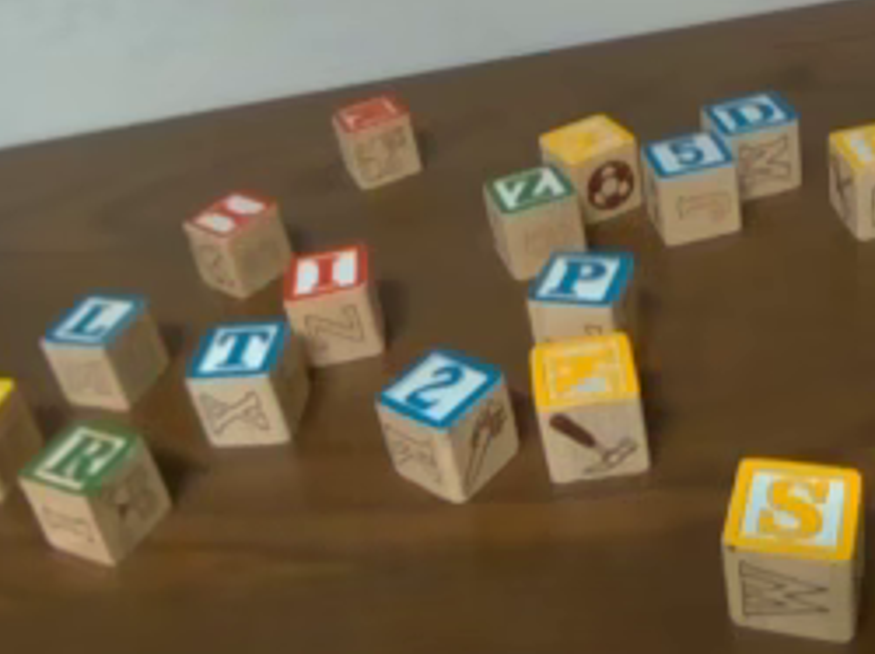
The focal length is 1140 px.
Input: Between the red-faced cube located at [334, 306] and the block located at [799, 501], what's closest to the camera?
Output: the block
Input: In the real world, how wide is the block located at [799, 501]? Roughly is fine.
Output: about 0.03 m
Input: Is the red-faced cube located at [334, 306]'s width bigger than 0.08 m?
Output: no
Input: how far apart the red-faced cube located at [334, 306] and the block located at [799, 501]
Roughly is fine.
Output: about 0.18 m
